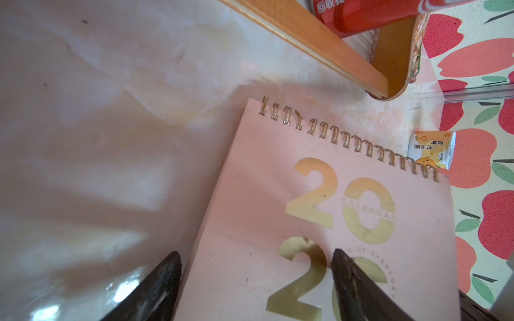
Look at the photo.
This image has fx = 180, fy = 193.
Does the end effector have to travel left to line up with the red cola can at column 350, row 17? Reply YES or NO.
NO
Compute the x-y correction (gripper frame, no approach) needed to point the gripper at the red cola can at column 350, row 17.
2.8 inches right and 4.5 inches up
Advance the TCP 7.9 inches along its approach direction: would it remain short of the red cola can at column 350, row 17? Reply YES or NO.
NO
